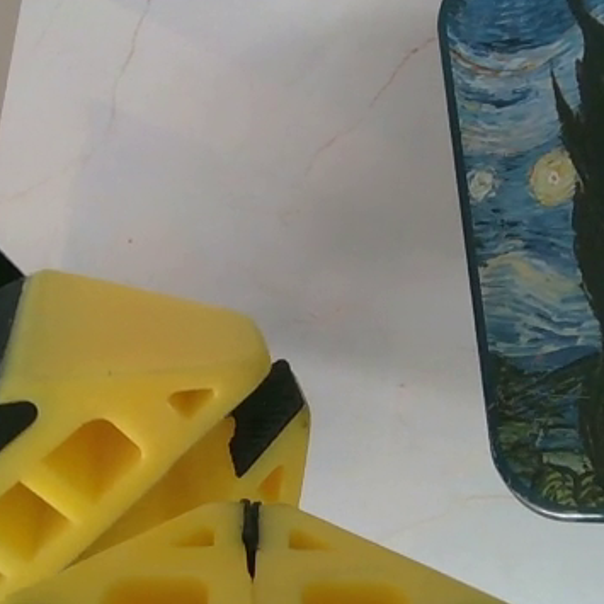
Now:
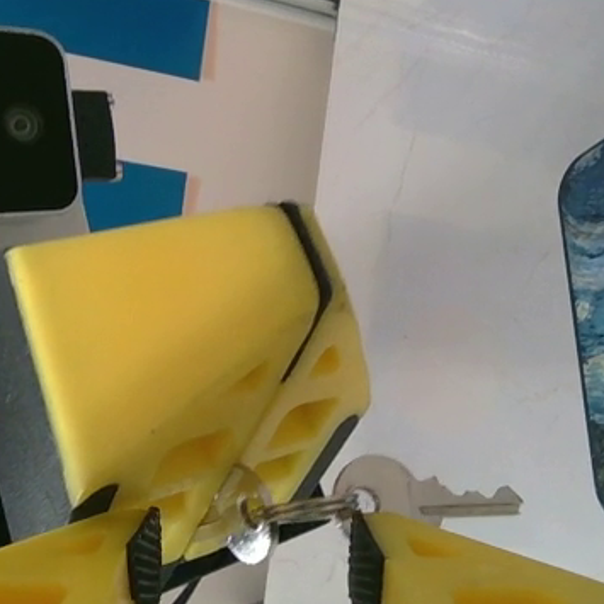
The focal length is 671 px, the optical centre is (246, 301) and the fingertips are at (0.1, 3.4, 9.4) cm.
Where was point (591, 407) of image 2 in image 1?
[490, 332]
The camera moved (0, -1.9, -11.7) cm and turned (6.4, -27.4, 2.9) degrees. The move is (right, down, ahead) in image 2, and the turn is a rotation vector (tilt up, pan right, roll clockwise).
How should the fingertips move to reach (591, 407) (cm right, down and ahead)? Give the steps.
Match in image 1: (490, 332)
Lens distortion: small
Without the rotation = (490, 332) rotated by (-6.4, 27.4, -2.9) degrees = (988, 409)
Disparity in x = 988 - 591 = 397 px
Pixels from centre = 988 - 246 = 742 px
Depth = (focal length * move right - pixels from centre * move ahead) / disparity = (671 * 0 - 742 * (-11.7)) / 397 = (0 - (-8681.4)) / 397 = 8681.4 / 397 = 21.9 cm
Right of the camera = (x - centre x) * depth / focal length = (591 - 246) * 21.9 / 671 = 11.3 cm
Down from the camera = (y - centre y) * depth / focal length = (407 - 301) * 21.9 / 671 = 3.5 cm
From the fingertips = (right, down, depth) - fingertips = (11.3, 3.5, 21.9) - (0.1, 3.4, 9.4) = (11.2, 0.1, 12.5) cm
Between the fingers? no
